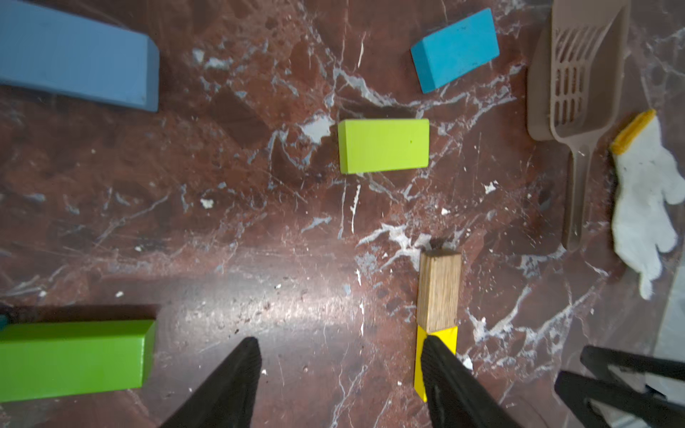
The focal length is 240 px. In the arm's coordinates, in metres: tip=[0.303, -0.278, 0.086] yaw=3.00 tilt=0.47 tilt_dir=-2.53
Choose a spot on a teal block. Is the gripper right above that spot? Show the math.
Teal block: pixel (455, 49)
Going straight down, the gripper lands at: (303, 275)
Offset right in the picture ~ 0.104 m
Offset up in the picture ~ 0.141 m
Picture right, in the arm's axes = (cos(yaw), sin(yaw)) = (cos(3.00), sin(3.00)) = (-0.990, 0.141)
Picture up, in the arm's axes = (-sin(yaw), cos(yaw)) = (-0.141, -0.990)
Move = offset right * picture right + offset up * picture up = 0.104 * (-0.990, 0.141) + 0.141 * (-0.141, -0.990) = (-0.123, -0.125) m
Target = tip + move = (0.303, -0.278) + (-0.123, -0.125) = (0.180, -0.403) m
Distance to move = sqrt((-0.123)**2 + (-0.125)**2) = 0.175 m
Lined up (within 0.02 m)? 0.175 >= 0.02, so no
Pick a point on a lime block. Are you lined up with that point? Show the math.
Lime block: pixel (382, 144)
Going straight down, the gripper lands at: (303, 275)
Offset right in the picture ~ 0.051 m
Offset up in the picture ~ 0.081 m
Picture right, in the arm's axes = (cos(yaw), sin(yaw)) = (cos(3.00), sin(3.00)) = (-0.990, 0.141)
Picture up, in the arm's axes = (-sin(yaw), cos(yaw)) = (-0.141, -0.990)
Move = offset right * picture right + offset up * picture up = 0.051 * (-0.990, 0.141) + 0.081 * (-0.141, -0.990) = (-0.062, -0.073) m
Target = tip + move = (0.303, -0.278) + (-0.062, -0.073) = (0.241, -0.351) m
Distance to move = sqrt((-0.062)**2 + (-0.073)**2) = 0.096 m
Lined up (within 0.02 m)? 0.096 >= 0.02, so no
